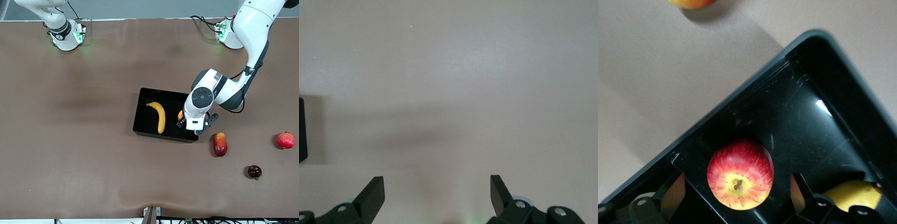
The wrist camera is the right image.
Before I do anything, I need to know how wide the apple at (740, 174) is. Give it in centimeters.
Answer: It measures about 7.0 centimeters.
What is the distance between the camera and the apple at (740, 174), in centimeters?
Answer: Close to 17.6 centimeters.
